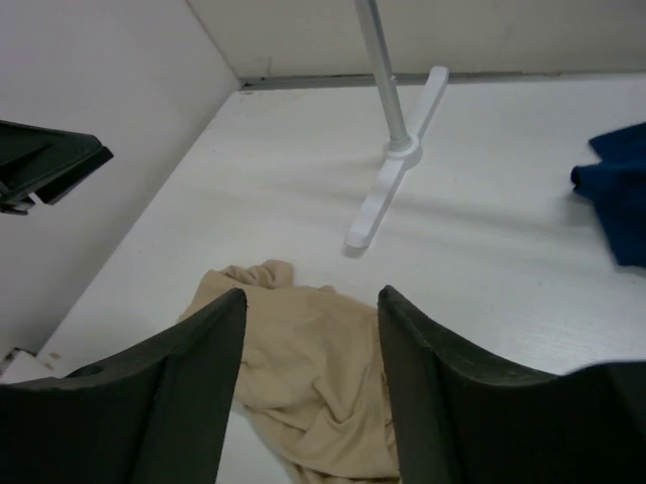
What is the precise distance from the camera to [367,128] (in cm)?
69.7

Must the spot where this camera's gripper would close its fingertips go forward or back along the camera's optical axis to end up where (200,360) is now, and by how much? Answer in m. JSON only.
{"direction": "back", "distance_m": 0.052}

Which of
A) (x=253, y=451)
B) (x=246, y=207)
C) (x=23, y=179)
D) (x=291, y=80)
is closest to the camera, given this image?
(x=23, y=179)

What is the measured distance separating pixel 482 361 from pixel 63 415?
0.232 feet

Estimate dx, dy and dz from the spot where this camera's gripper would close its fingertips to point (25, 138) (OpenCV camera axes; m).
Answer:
(-0.228, -0.102, 0.158)

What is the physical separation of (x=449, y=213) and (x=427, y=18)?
34.8cm

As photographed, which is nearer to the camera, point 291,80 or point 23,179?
point 23,179

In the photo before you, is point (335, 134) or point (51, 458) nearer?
point (51, 458)

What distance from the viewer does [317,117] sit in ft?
2.525

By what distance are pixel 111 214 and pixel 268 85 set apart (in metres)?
0.443

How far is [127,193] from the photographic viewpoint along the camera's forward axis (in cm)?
81.9

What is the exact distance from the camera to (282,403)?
1.384ft

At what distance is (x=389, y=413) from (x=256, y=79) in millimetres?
814

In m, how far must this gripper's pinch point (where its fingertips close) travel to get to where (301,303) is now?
0.355

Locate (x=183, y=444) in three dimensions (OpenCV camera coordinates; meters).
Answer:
(-0.031, 0.043, 0.085)

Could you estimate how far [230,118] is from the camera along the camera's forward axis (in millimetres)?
889

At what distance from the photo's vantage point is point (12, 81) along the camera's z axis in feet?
2.052

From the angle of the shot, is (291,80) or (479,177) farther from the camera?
(291,80)

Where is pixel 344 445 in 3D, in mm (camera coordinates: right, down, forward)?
(19, 197, 391)

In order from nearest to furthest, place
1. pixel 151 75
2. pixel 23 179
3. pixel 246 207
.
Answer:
pixel 23 179
pixel 246 207
pixel 151 75

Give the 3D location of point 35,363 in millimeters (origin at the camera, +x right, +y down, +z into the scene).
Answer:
(-487, 200, 663)

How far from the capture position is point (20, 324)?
0.717m

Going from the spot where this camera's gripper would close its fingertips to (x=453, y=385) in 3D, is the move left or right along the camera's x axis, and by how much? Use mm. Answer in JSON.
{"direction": "right", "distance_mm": 26}

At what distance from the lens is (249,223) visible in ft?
2.213

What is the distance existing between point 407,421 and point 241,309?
2.76 inches

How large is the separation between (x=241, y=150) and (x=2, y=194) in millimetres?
544

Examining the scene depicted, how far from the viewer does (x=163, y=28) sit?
79.9 centimetres
